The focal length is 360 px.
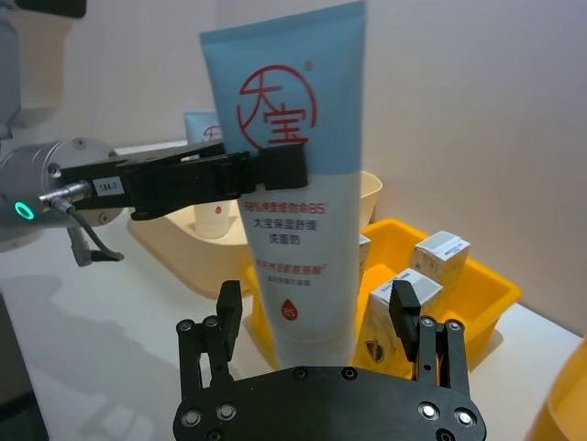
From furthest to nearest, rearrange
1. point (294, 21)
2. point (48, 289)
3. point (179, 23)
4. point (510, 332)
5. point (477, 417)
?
point (179, 23) → point (510, 332) → point (48, 289) → point (294, 21) → point (477, 417)

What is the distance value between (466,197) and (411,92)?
0.167 metres

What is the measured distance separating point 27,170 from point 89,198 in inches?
1.62

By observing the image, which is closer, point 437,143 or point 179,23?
point 437,143

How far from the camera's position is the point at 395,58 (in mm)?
514

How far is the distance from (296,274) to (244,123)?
0.073m

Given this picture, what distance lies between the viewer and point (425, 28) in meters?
0.473

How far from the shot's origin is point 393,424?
10.4 cm

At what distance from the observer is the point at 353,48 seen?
12.9 centimetres

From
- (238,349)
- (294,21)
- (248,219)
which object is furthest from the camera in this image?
(238,349)

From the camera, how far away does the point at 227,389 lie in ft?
0.377

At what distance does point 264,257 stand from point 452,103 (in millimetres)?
409

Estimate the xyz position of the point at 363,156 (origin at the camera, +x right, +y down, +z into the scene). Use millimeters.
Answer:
(115, -107, 603)

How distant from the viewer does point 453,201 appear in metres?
0.508

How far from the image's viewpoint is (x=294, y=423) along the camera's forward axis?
10.4 cm

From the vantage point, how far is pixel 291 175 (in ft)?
0.487

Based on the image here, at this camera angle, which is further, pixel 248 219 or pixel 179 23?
pixel 179 23

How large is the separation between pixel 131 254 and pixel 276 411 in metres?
0.404

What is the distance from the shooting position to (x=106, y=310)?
0.369 metres

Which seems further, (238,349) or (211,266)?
(211,266)

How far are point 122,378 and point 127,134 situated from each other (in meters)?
0.625

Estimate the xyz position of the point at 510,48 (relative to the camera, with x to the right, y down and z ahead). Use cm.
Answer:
(24.7, -19.8, 41.0)

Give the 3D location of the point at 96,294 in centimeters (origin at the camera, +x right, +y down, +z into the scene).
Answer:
(-21.4, 8.0, 38.7)
